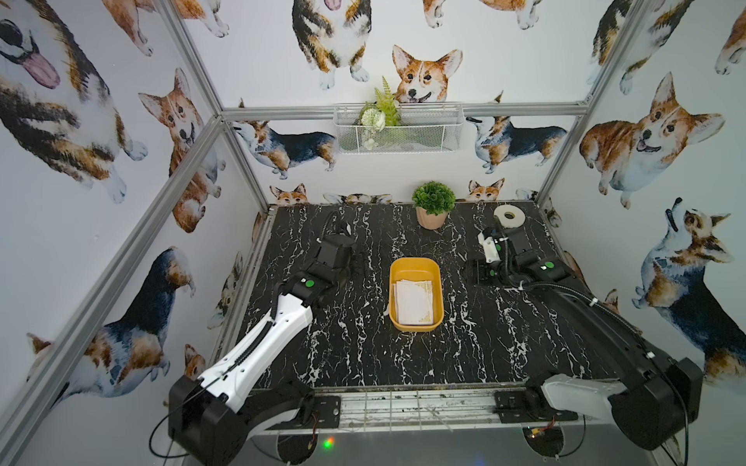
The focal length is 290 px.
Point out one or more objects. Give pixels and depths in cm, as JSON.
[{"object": "artificial fern with flower", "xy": [385, 111], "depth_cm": 83.0}, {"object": "potted green plant", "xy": [432, 200], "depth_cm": 101.2}, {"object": "aluminium frame rail", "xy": [231, 110], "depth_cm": 93.7}]
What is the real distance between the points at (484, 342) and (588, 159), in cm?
70.7
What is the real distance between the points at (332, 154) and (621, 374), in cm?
99.8
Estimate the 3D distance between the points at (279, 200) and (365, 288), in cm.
57.4
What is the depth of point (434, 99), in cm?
94.3
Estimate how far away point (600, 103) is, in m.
0.91
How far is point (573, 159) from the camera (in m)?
1.06
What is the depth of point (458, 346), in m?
0.86
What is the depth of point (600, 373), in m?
0.81
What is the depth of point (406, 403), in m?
0.77
